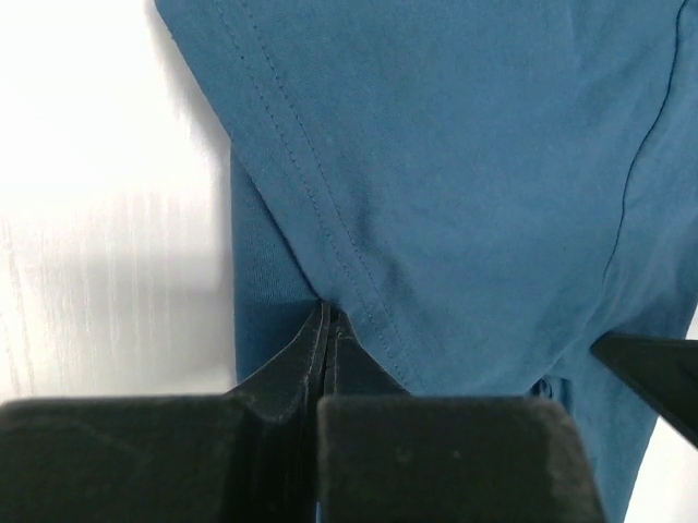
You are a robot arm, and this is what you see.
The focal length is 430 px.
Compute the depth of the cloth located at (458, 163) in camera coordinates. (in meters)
0.151
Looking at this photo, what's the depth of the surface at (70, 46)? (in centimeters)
9.9
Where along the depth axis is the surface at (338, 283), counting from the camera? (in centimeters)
14.1
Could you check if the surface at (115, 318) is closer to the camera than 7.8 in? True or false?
True
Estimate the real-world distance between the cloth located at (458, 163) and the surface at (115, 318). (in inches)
4.7
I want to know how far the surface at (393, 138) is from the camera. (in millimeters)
138
